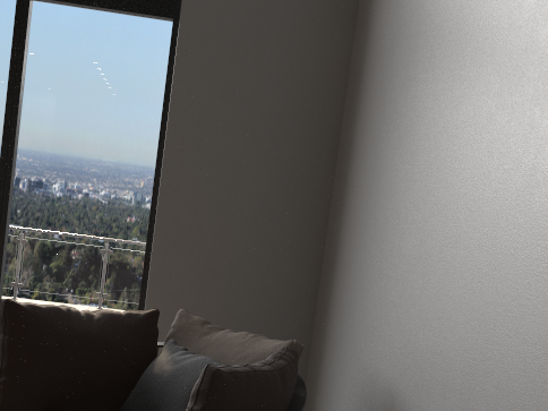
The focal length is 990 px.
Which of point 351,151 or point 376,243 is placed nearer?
point 376,243

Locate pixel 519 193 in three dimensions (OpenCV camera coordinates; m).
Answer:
(0.67, -0.03, 2.74)

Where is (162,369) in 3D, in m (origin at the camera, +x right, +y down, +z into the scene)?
(-0.47, 0.69, 4.13)

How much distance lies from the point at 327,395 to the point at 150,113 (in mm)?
1936

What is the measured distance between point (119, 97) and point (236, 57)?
0.73 meters

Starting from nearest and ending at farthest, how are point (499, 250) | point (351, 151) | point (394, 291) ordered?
1. point (499, 250)
2. point (394, 291)
3. point (351, 151)

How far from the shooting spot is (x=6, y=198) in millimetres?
5532

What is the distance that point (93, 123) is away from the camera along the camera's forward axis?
568cm

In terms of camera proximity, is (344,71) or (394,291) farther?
(344,71)

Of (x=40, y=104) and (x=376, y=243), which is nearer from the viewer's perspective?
(x=376, y=243)

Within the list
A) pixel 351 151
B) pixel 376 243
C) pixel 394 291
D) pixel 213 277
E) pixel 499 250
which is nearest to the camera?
pixel 499 250

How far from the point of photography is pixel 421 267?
141 inches

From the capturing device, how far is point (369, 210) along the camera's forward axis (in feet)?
15.0

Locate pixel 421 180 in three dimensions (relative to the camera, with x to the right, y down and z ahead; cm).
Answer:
(55, -9, 375)

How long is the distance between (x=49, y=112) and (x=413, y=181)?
2576mm

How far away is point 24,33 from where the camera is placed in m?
5.51

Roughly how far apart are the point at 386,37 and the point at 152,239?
5.93 feet

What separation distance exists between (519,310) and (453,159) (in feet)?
2.93

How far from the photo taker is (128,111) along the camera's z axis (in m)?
5.70

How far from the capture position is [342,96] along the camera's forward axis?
5568mm

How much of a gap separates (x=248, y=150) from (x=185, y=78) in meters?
0.52

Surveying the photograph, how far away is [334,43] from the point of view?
5.55 m

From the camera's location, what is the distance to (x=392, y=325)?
3880 mm
